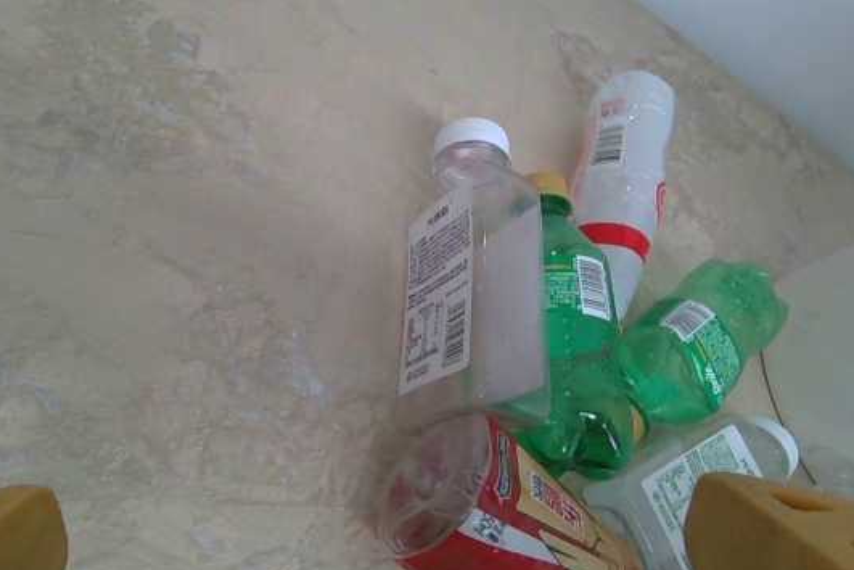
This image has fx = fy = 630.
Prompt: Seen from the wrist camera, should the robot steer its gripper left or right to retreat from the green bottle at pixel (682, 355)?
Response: left

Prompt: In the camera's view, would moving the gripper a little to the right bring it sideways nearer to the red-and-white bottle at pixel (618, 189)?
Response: yes

